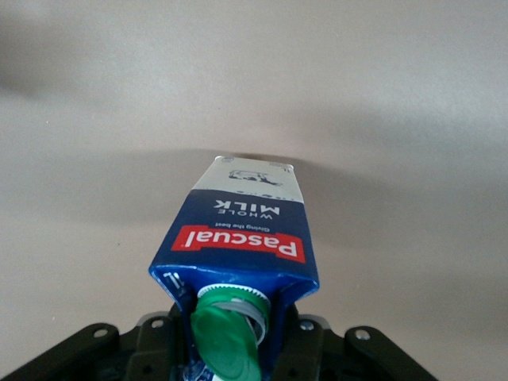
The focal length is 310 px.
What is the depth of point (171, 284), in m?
0.115
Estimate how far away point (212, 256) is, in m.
0.117
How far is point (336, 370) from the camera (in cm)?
10.6
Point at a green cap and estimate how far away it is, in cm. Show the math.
Location: (225, 337)
Edges: (192, 330), (256, 337)
Apparent span = sqrt((256 - 192)^2 + (337 - 330)^2) = 64 px
Actual span ≈ 2.4 cm
Distance = focal length * actual span / apparent span = 310 * 2.4 / 64 = 11.6 cm
